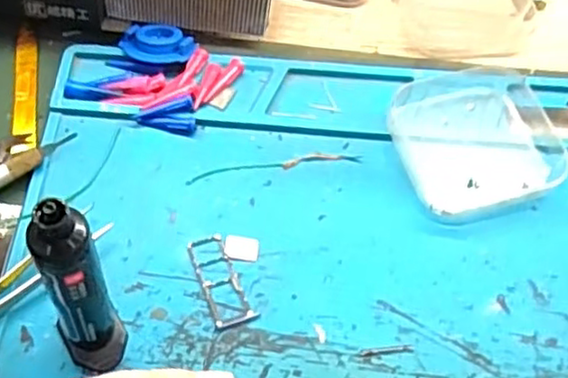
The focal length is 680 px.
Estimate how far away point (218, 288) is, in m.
0.27
